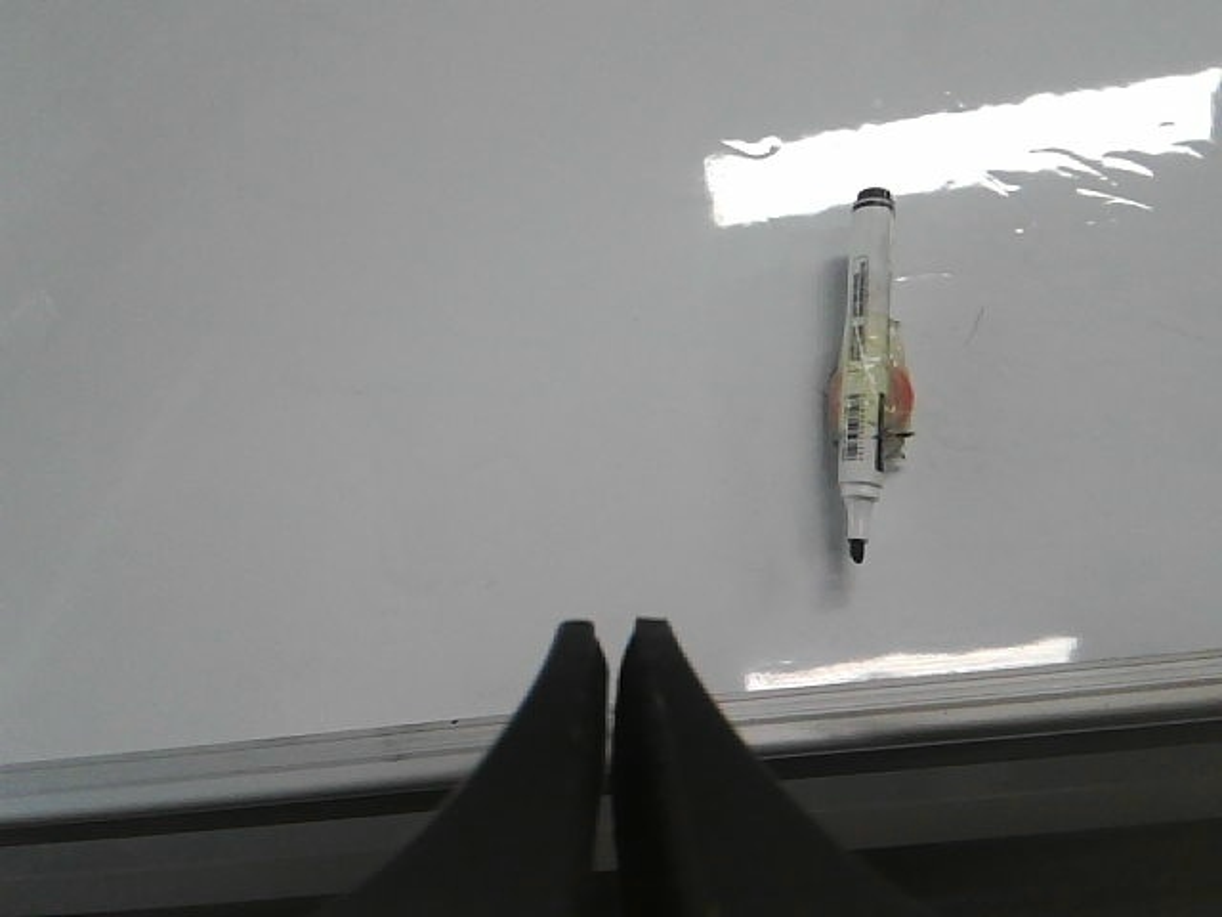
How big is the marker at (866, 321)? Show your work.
Actual span ~ 13.6 cm
Opposite edges: (858, 562), (871, 188)
Span in pixels = sqrt((871 - 858)**2 + (562 - 188)**2) = 374 px
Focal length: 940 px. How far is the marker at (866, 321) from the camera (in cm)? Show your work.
Depth = focal length * actual span / span in pixels = 940 * 13.6 / 374 = 34.2 cm
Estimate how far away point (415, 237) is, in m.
0.39
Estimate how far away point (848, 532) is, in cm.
31.4
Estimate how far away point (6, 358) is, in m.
0.38
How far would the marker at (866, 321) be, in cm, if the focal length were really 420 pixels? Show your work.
Depth = focal length * actual span / span in pixels = 420 * 13.6 / 374 = 15.3 cm
